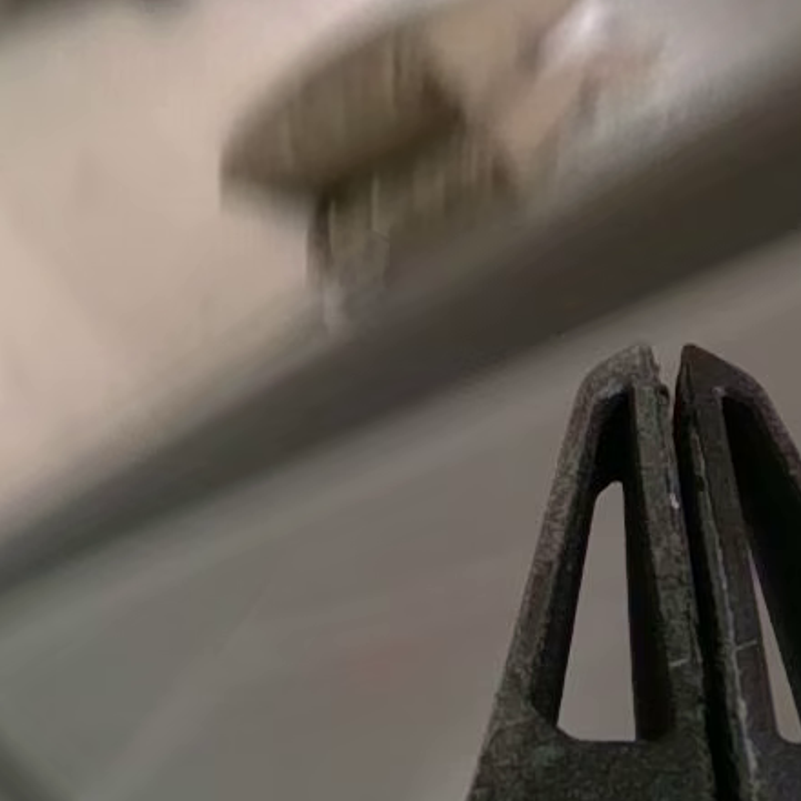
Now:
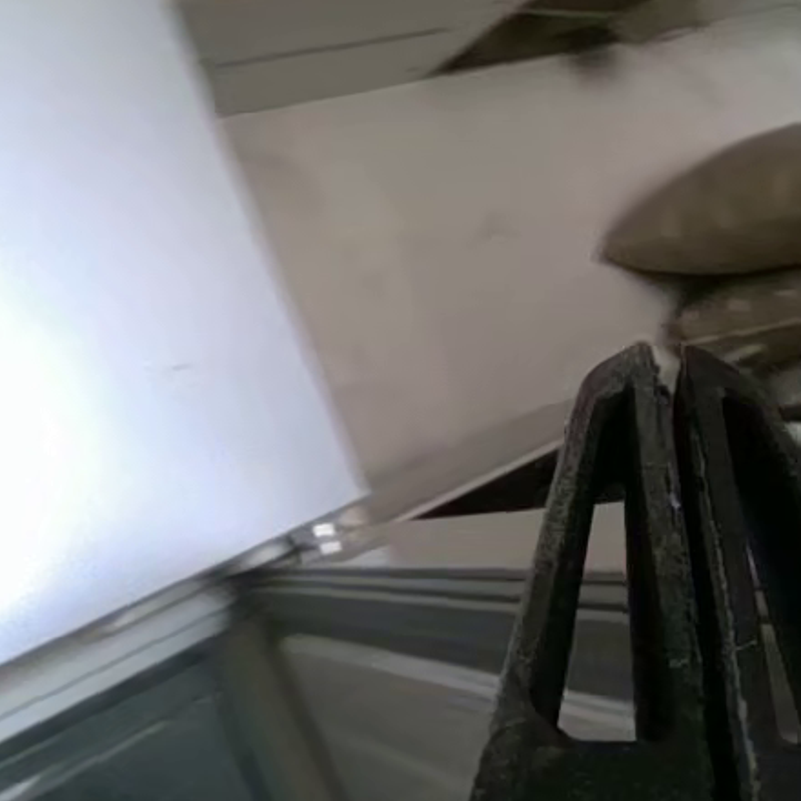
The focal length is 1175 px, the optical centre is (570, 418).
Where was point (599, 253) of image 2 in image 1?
[225, 169]
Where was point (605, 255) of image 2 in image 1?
[231, 170]
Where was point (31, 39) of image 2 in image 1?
out of view
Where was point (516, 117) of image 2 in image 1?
[91, 52]
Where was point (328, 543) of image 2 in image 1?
out of view
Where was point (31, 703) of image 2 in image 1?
out of view
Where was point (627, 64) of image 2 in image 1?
out of view
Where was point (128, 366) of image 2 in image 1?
out of view
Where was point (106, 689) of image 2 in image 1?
out of view
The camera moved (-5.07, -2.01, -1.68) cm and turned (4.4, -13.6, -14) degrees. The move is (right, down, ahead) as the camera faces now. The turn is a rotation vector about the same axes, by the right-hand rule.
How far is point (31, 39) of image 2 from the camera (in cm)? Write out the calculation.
Same point in image 1: out of view, so can't triangulate
Depth by eye ≈ 56.4 cm
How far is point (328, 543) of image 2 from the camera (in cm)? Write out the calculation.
Same point in image 1: out of view, so can't triangulate
Depth by eye ≈ 62.5 cm
